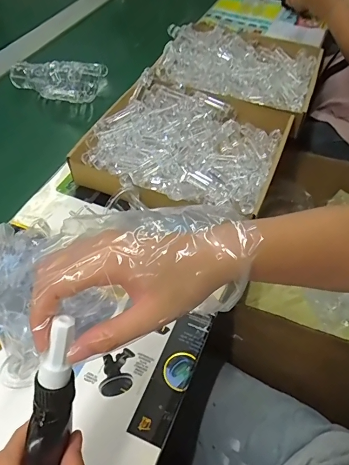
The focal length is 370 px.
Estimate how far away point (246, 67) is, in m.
0.767
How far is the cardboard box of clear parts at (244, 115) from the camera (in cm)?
62.2
